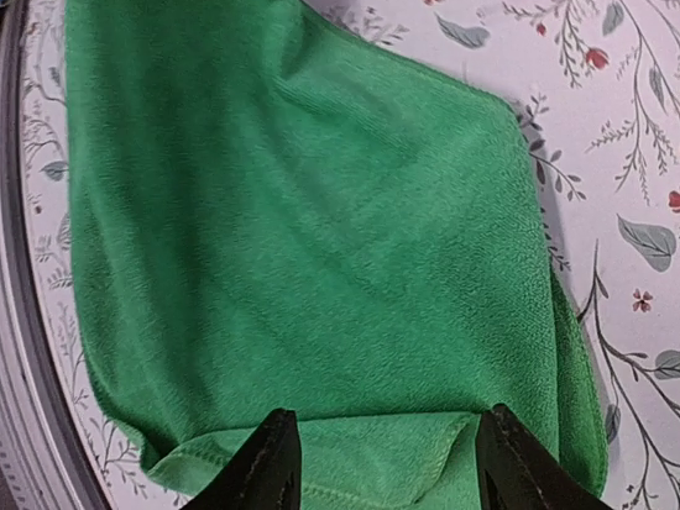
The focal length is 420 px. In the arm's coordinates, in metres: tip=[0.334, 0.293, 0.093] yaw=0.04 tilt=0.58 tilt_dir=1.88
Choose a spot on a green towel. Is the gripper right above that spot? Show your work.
Green towel: at (304, 214)
Where the gripper would land: (421, 355)
Gap right in the image ≈ -0.051 m
Gap up in the image ≈ 0.063 m
Image right, in the arm's axes = (cos(yaw), sin(yaw)) = (cos(0.04), sin(0.04)) = (0.999, 0.040)
Image up, in the arm's axes = (-sin(yaw), cos(yaw)) = (-0.040, 0.999)
Move = gap right × image right + gap up × image up = -0.051 × (0.999, 0.040) + 0.063 × (-0.040, 0.999) = (-0.053, 0.061) m
Target = tip + move = (0.334, 0.293) + (-0.053, 0.061) = (0.281, 0.354) m
Length of the move = √((-0.053)² + 0.061²) = 0.081 m
Lined up (within 0.02 m)? 0.081 ≥ 0.02, so no
